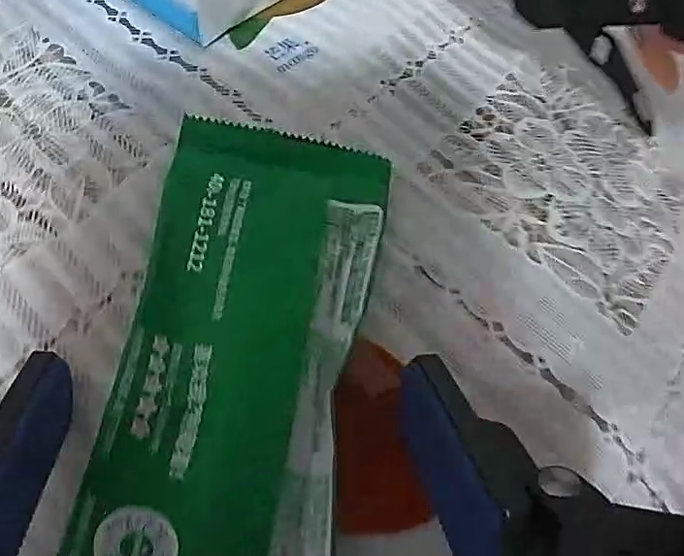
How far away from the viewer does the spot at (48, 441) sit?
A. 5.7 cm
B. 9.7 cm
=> B. 9.7 cm
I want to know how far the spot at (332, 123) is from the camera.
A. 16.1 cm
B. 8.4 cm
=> A. 16.1 cm
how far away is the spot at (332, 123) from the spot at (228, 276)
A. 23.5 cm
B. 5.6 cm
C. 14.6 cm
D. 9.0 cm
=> B. 5.6 cm
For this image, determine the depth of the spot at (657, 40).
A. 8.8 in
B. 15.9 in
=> A. 8.8 in
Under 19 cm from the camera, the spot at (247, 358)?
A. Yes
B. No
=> A. Yes
